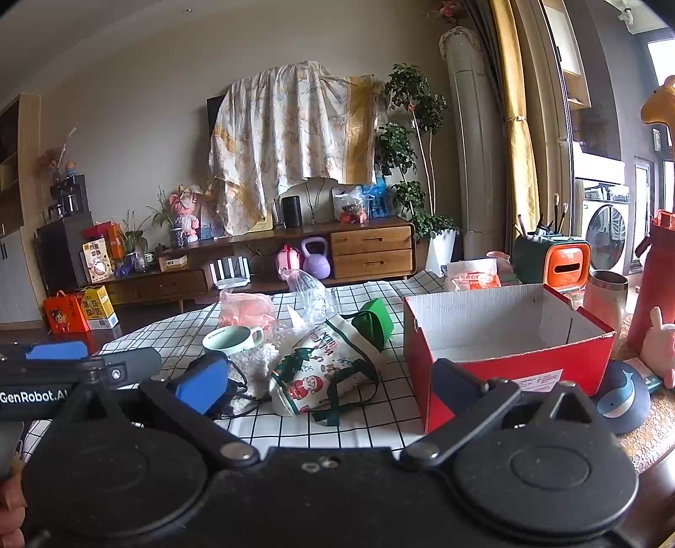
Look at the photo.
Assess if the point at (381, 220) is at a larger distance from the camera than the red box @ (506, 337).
Yes.
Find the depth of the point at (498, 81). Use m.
Roughly 1.36 metres.
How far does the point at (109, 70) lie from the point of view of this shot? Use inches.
Roughly 64 inches.
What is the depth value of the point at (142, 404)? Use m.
Roughly 0.08 metres.
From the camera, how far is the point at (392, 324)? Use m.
Roughly 0.58 metres.
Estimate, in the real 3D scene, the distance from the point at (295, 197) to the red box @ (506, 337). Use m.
Roughly 1.73 metres.
